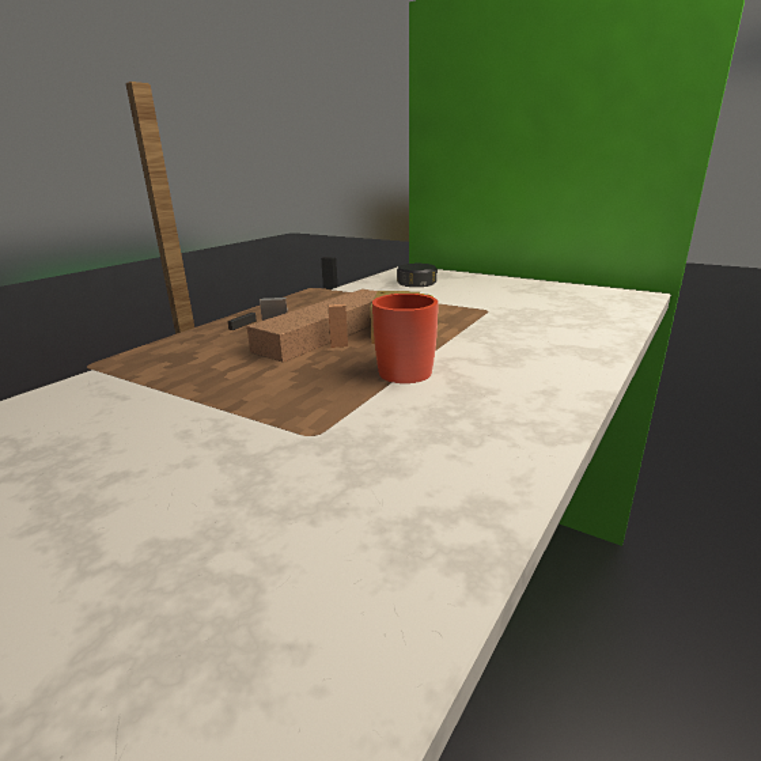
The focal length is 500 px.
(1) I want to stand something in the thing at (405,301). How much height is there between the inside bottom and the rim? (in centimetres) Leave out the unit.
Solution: 8.8
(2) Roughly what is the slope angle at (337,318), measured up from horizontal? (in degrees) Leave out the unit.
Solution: 90
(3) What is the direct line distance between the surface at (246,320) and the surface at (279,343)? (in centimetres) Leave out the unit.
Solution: 19.0
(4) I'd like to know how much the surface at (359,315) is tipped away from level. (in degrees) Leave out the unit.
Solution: 90
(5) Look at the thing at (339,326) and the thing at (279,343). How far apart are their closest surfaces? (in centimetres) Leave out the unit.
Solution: 1.0
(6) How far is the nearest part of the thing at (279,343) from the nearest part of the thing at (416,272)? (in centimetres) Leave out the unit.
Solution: 18.7
